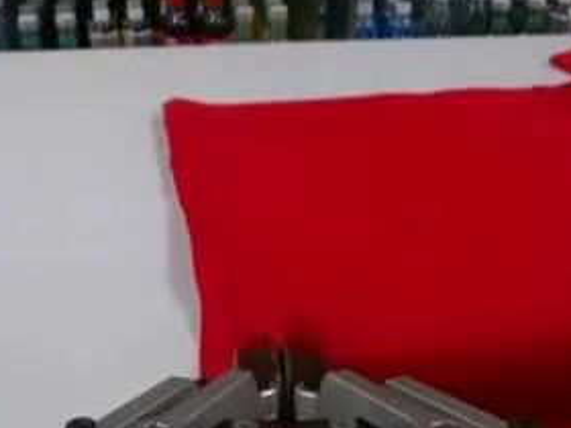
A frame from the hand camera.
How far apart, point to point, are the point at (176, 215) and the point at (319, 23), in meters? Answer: 1.006 meters
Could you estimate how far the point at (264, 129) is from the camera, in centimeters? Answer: 43.7 centimeters
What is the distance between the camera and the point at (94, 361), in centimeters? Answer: 29.7 centimeters
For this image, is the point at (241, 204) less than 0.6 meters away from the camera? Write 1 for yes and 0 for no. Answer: 1
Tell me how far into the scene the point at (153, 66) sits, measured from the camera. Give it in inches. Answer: 21.5 inches
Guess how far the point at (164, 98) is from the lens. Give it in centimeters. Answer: 49.8 centimeters
